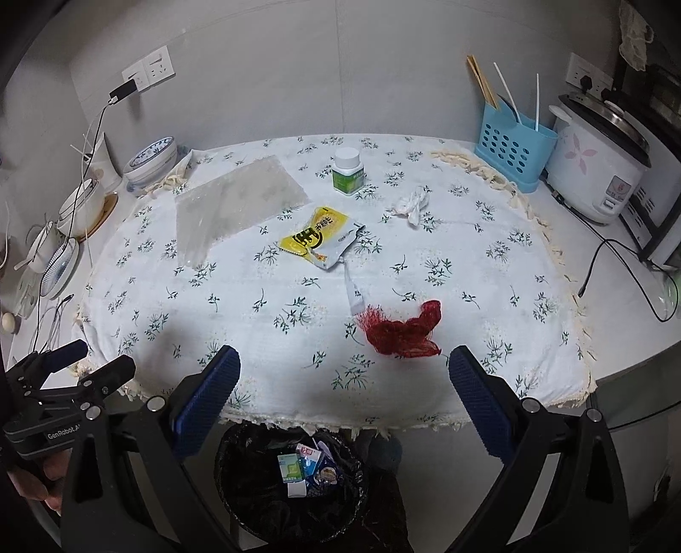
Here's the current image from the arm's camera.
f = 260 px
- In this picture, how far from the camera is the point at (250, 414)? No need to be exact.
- 23 centimetres
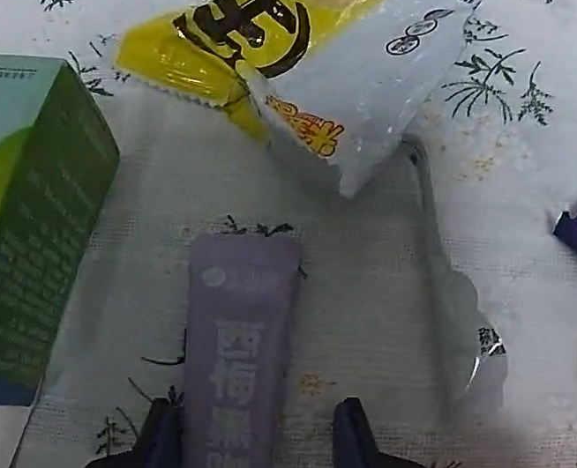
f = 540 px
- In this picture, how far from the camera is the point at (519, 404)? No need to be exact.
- 13 centimetres
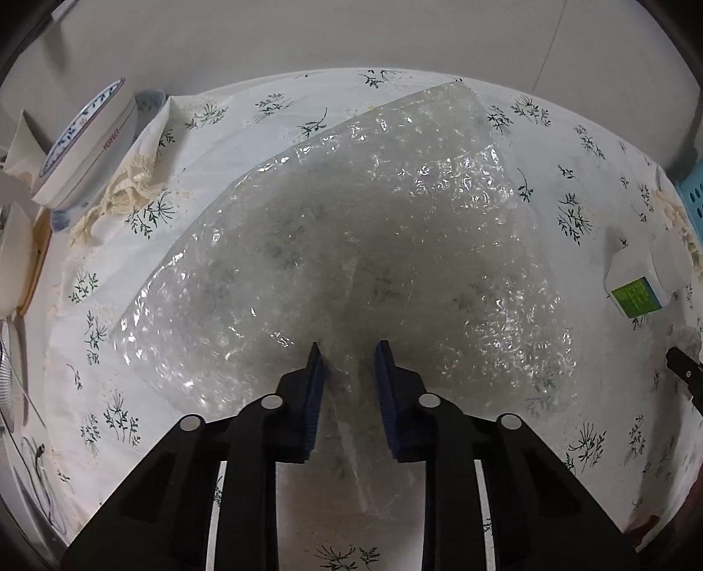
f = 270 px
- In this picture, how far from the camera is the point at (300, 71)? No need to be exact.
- 20 centimetres
